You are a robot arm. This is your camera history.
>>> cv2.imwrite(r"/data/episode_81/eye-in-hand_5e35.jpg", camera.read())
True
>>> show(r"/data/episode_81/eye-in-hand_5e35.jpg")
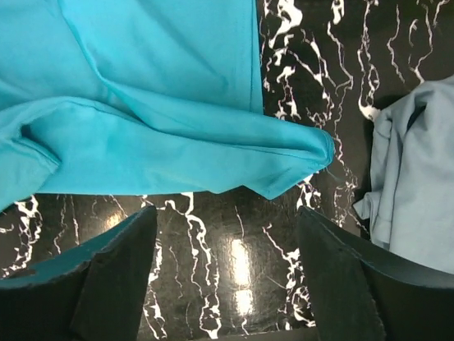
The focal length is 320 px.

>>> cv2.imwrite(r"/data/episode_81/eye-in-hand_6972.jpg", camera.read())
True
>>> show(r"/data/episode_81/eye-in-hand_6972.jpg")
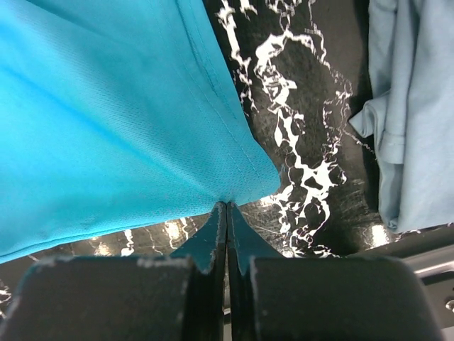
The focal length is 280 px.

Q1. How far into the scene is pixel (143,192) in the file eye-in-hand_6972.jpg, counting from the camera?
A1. The distance from the camera to pixel (143,192) in the file eye-in-hand_6972.jpg is 20.5cm.

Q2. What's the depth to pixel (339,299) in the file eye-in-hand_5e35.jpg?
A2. Pixel (339,299) in the file eye-in-hand_5e35.jpg appears at a camera distance of 9.2cm.

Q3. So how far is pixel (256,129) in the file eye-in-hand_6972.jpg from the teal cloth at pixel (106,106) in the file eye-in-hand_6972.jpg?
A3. The distance of pixel (256,129) in the file eye-in-hand_6972.jpg from the teal cloth at pixel (106,106) in the file eye-in-hand_6972.jpg is about 11.5cm.

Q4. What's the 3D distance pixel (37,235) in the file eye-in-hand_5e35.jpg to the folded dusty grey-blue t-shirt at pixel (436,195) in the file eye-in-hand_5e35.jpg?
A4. The vector from pixel (37,235) in the file eye-in-hand_5e35.jpg to the folded dusty grey-blue t-shirt at pixel (436,195) in the file eye-in-hand_5e35.jpg has a length of 42.1cm.

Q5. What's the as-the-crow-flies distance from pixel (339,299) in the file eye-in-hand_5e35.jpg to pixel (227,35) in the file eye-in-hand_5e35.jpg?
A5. The real-world distance between pixel (339,299) in the file eye-in-hand_5e35.jpg and pixel (227,35) in the file eye-in-hand_5e35.jpg is approximately 30.5cm.

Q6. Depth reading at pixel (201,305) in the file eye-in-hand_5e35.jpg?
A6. The camera depth at pixel (201,305) in the file eye-in-hand_5e35.jpg is 35.7cm.

